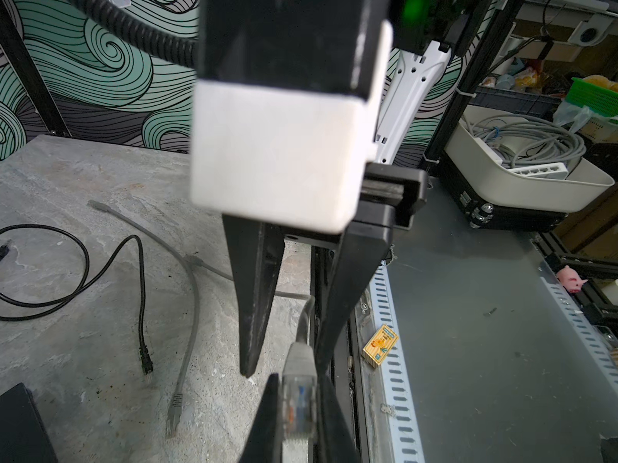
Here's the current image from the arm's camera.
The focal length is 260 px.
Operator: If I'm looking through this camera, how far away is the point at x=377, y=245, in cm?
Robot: 11.5cm
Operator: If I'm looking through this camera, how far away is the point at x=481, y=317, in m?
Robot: 0.474m
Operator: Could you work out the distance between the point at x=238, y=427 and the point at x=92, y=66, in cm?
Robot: 79.2cm
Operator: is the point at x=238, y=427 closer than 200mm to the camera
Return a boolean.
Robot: False
